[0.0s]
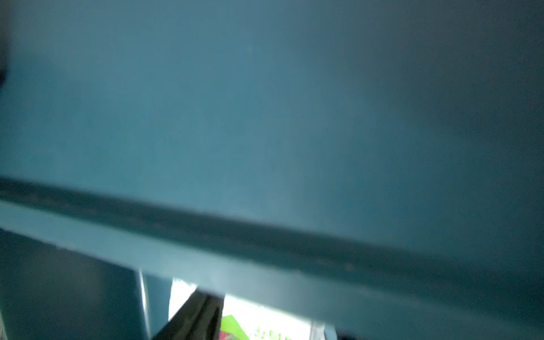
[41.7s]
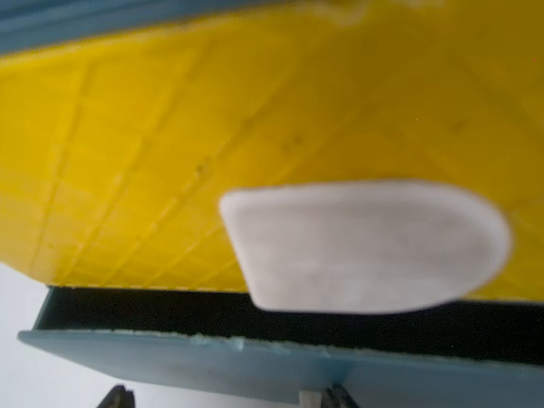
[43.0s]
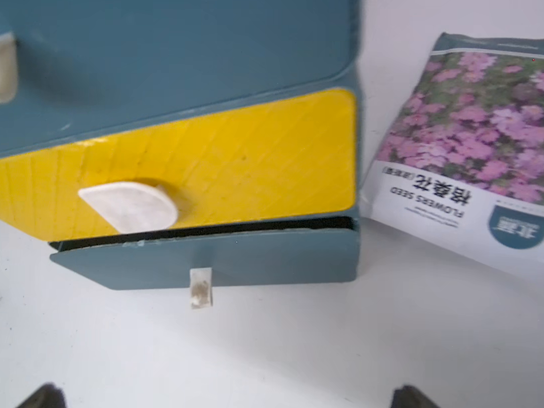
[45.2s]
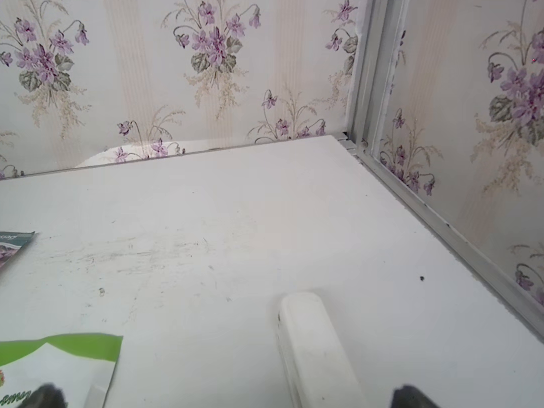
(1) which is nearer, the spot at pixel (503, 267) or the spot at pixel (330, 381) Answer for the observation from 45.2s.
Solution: The spot at pixel (330, 381)
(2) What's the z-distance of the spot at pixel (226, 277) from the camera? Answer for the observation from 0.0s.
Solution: 6 cm
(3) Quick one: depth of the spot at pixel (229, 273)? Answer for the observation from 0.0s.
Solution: 6 cm
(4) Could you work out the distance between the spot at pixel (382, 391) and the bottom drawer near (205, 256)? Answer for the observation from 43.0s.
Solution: 12 cm
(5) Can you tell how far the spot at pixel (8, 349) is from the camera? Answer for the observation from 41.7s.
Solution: 16 cm
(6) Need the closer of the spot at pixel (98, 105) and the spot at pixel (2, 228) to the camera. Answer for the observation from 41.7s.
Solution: The spot at pixel (98, 105)
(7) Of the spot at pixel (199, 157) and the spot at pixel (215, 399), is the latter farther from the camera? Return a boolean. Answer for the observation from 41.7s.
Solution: True
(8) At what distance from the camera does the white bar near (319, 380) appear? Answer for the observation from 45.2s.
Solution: 17 cm
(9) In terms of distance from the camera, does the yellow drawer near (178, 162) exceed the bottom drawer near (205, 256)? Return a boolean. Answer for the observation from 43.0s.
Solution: False
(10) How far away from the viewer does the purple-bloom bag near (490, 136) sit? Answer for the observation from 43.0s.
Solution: 25 cm
